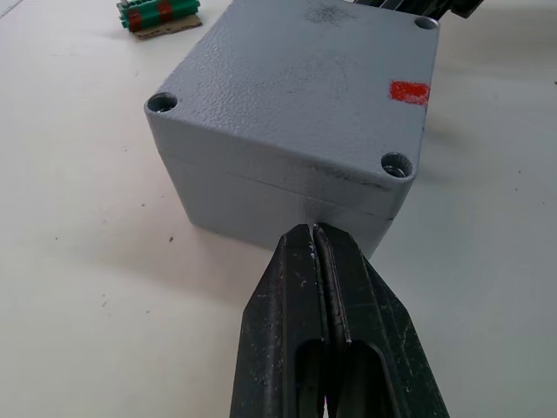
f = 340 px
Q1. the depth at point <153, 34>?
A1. 207 mm.

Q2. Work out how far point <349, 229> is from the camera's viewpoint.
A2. 96 mm.

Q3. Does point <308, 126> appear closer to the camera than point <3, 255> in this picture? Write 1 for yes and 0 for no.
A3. 1

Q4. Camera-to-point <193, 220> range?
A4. 125 mm.

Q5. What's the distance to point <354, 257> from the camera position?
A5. 80 mm.

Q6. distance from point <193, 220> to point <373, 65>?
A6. 79 mm.

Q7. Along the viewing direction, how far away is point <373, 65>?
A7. 100 mm.

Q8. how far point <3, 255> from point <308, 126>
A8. 129 mm.

